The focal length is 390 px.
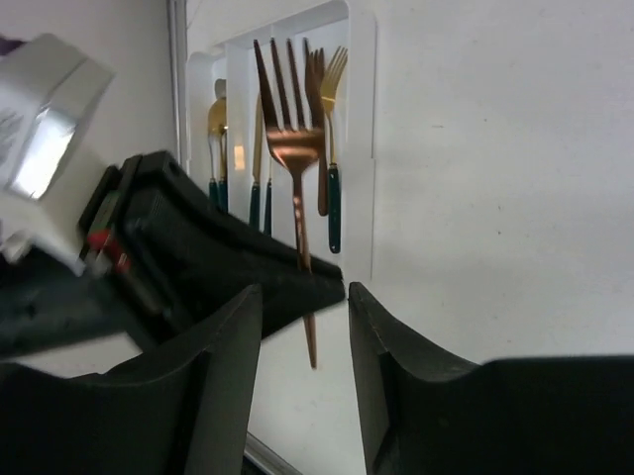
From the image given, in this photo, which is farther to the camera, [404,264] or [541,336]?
[404,264]

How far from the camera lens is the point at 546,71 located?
25.7 centimetres

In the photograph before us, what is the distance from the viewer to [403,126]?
33.5 centimetres

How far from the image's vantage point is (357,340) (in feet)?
0.356

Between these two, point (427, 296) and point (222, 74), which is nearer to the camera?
point (427, 296)

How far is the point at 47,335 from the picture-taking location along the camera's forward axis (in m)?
0.179

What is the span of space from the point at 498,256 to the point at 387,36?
207mm

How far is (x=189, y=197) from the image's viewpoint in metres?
0.187

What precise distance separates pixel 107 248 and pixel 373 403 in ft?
0.392

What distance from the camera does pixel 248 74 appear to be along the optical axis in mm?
458

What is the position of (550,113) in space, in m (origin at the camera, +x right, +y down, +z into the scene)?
(0.155, -0.085, 0.259)

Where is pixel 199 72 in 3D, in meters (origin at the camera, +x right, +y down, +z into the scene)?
(-0.150, -0.212, 0.491)

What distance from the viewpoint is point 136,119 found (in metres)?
0.669

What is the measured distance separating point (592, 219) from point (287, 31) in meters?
0.324

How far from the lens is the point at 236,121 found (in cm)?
46.2

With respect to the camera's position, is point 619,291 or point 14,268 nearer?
point 14,268

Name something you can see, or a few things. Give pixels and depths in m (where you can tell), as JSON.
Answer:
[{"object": "fork", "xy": [294, 149]}, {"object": "tray", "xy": [359, 119], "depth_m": 0.358}]
